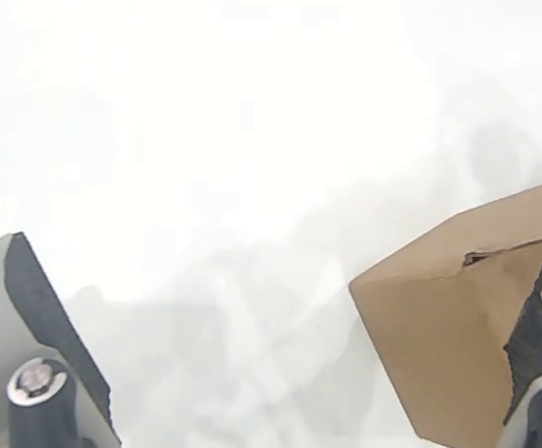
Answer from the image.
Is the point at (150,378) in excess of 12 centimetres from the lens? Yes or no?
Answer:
yes
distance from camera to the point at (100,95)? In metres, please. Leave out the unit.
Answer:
0.201
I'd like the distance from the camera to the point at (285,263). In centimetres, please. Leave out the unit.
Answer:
20.9
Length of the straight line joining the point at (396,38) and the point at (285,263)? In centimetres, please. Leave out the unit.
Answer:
13.9
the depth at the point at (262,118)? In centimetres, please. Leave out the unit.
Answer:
22.0
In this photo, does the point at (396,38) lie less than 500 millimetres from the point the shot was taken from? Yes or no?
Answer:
yes
